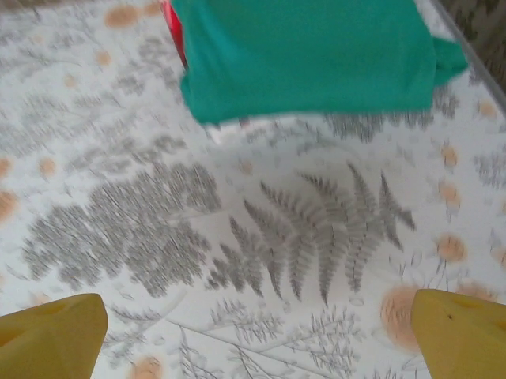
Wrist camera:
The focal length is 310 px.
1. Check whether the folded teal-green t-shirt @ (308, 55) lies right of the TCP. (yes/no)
Yes.
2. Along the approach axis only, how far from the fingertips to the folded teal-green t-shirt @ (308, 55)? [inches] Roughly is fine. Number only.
7
